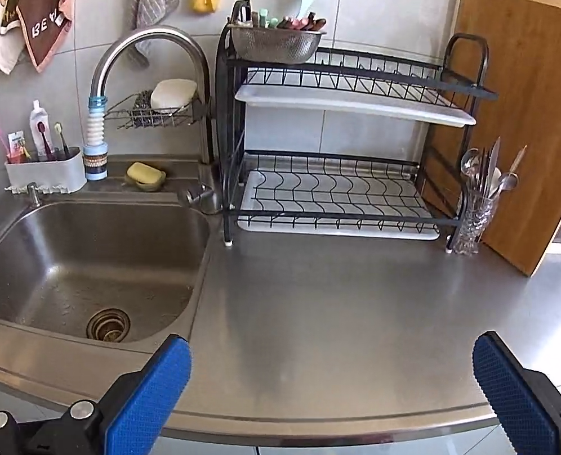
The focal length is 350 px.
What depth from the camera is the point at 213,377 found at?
38.5 cm

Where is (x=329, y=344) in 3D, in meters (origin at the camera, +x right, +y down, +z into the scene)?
(0.061, 0.152, 0.431)

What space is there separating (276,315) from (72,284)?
645mm

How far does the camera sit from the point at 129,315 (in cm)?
74.5

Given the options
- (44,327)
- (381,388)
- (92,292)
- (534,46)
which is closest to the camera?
(381,388)

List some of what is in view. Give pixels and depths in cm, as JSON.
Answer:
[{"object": "steel countertop", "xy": [362, 305], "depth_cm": 49.0}, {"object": "sink", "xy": [80, 271], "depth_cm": 82.3}]

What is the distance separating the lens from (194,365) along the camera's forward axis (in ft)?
1.300

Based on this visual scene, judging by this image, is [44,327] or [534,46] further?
[44,327]

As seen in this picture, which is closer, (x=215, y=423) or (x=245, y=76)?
(x=215, y=423)

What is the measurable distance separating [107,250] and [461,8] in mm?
978

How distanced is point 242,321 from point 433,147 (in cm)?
54.1

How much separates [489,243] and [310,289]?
1.307 feet

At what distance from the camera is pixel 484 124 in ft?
1.862

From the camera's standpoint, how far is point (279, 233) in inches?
24.84

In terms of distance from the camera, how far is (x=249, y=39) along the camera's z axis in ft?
1.202

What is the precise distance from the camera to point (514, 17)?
432mm

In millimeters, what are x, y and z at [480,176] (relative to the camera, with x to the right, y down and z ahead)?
(336, -91, 516)

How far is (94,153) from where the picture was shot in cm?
49.3
